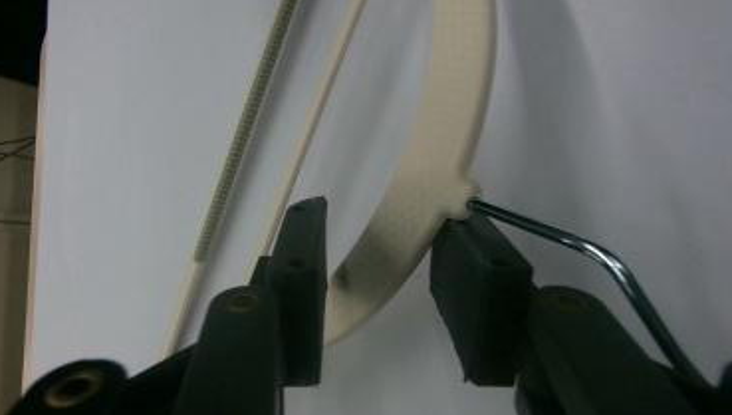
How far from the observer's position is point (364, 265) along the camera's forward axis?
9.4 cm

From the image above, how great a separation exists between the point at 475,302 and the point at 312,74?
13.2cm

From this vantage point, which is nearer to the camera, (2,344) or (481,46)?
(481,46)

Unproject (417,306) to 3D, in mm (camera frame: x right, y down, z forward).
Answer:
(16, 31, 137)

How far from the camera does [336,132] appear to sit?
0.544 feet

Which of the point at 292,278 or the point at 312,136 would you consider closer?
the point at 292,278

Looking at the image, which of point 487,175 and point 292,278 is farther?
point 487,175

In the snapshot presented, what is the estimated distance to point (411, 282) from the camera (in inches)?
5.44

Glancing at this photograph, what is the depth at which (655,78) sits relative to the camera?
4.17 inches

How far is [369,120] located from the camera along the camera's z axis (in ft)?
0.514

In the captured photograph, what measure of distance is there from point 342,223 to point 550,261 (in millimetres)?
72

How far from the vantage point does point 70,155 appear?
1.076ft

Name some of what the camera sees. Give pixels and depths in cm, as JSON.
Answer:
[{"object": "curved top bar", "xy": [439, 114], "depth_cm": 8.6}]

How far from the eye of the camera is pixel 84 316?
278 millimetres

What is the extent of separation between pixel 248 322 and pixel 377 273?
3.4cm

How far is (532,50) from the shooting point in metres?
0.125

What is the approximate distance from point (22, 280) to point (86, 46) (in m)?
1.217

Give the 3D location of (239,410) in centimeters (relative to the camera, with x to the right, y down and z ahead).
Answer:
(-1.5, 2.4, 5.0)
